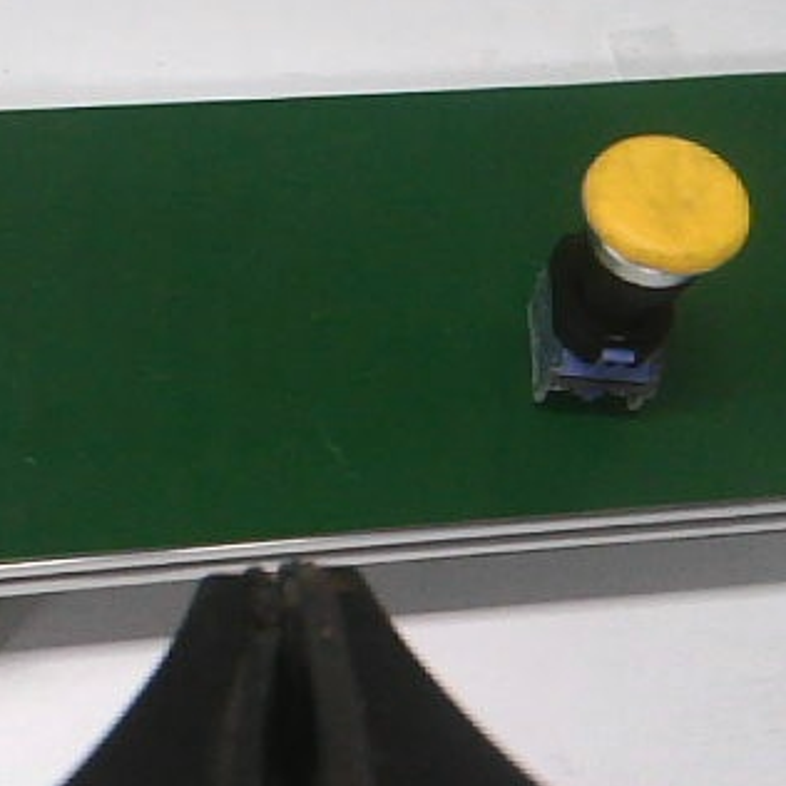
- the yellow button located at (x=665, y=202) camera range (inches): 11
